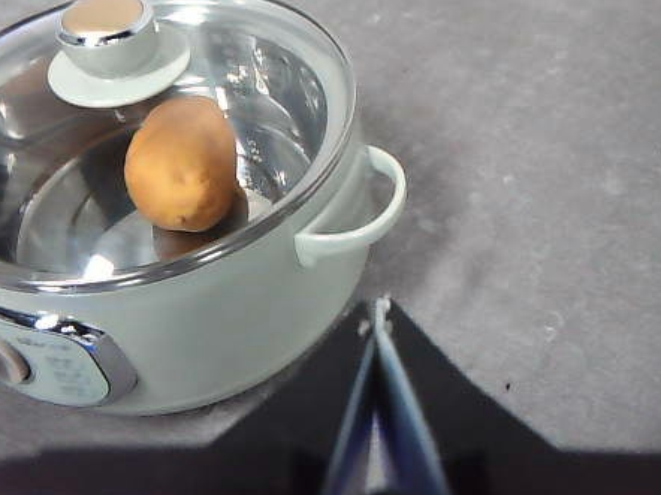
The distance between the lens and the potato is 38.3 cm.
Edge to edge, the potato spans 6.3 cm.
